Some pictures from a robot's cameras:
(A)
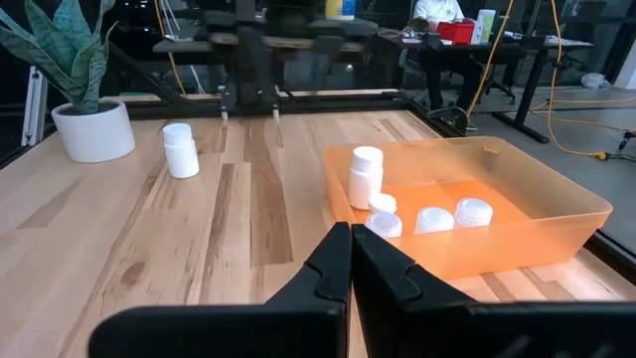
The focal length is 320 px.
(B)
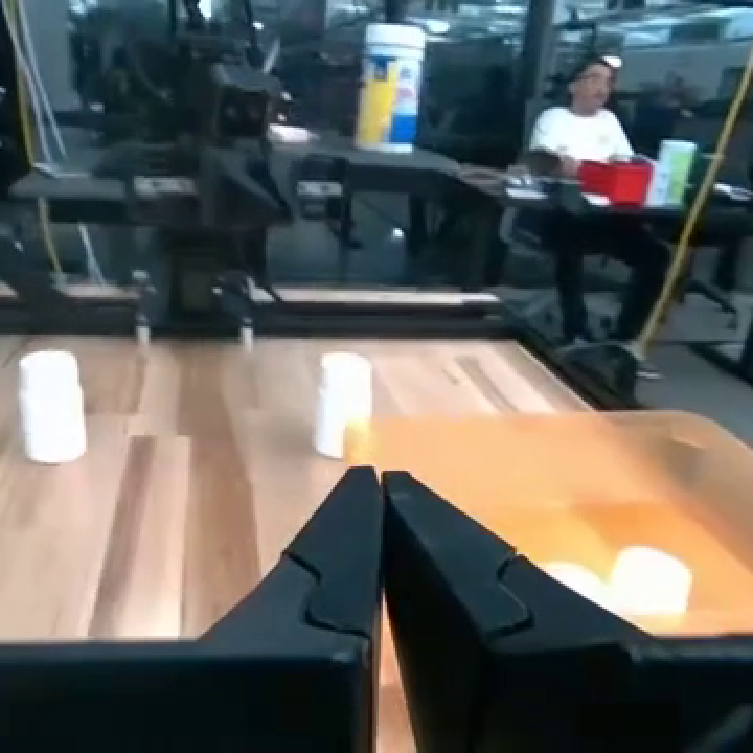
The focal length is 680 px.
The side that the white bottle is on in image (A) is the left.
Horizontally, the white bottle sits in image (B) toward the left.
